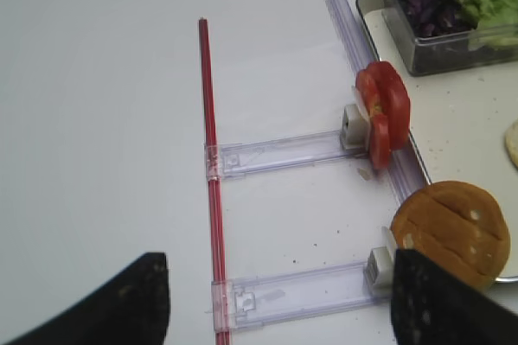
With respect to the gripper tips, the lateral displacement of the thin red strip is 57 millimeters to the left.
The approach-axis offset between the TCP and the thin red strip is 262 millimeters.
